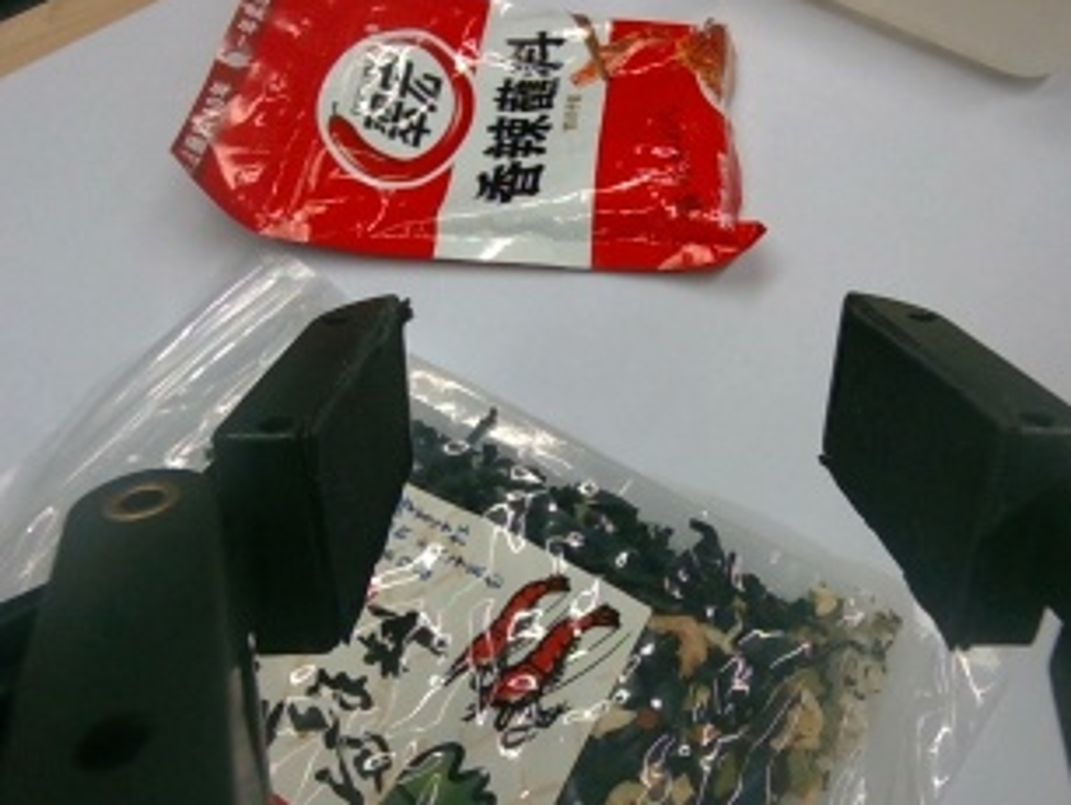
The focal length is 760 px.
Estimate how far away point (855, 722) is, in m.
0.20
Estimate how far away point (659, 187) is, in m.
0.28
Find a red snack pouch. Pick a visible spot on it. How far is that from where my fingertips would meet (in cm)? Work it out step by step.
Where the fingertips would meet: at (607, 352), depth: about 10.8 cm
Red snack pouch: at (477, 131), depth: about 31.2 cm
Ahead = object depth - fingertip depth = 31.2 - 10.8 = 20.4 cm
Right of the fingertips: about -4.4 cm
Down from the fingertips: about -10.0 cm
Total distance = sqrt(ahead^2 + right^2 + down^2) = sqrt(20.4^2 + (-4.4)^2 + (-10.0)^2) = 23.1 cm
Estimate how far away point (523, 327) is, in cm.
27.0
